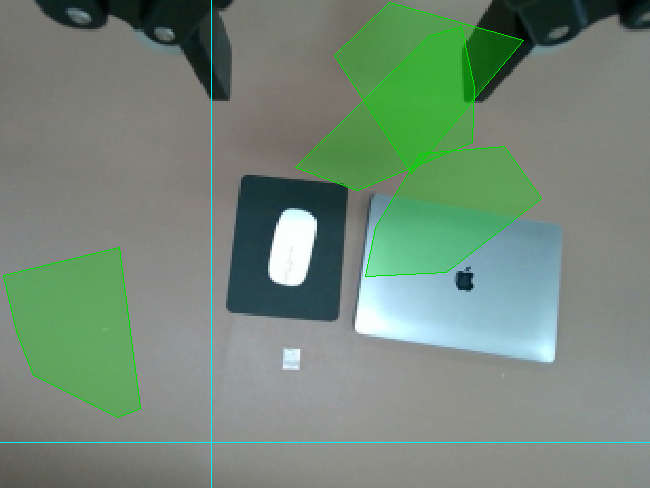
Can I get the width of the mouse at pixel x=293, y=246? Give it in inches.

About 2.3 inches

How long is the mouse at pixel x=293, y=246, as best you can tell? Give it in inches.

About 4.5 inches

